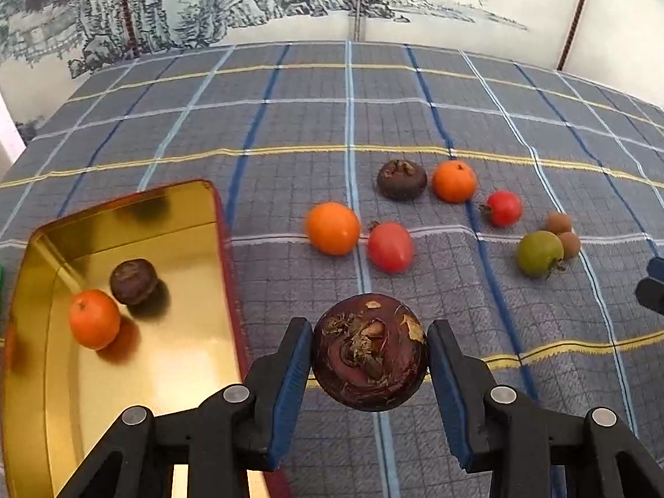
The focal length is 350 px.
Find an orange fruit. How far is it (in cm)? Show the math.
Position in the image: (333, 228)
Endpoints: (303, 226), (360, 231)
Size in the image = sqrt((360 - 303)^2 + (231 - 226)^2) = 57 px
Physical size ≈ 4.0 cm
Depth = focal length * physical size / size in the image = 350 * 4.0 / 57 = 24.6 cm
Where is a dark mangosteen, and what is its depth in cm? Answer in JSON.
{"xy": [370, 352], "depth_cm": 10.2}
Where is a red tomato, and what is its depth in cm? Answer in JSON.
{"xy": [391, 247], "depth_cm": 23.5}
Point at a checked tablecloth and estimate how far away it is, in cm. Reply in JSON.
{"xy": [566, 318], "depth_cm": 22.9}
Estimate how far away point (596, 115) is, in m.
0.47
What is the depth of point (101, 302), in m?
0.18
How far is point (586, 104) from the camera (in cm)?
49.9
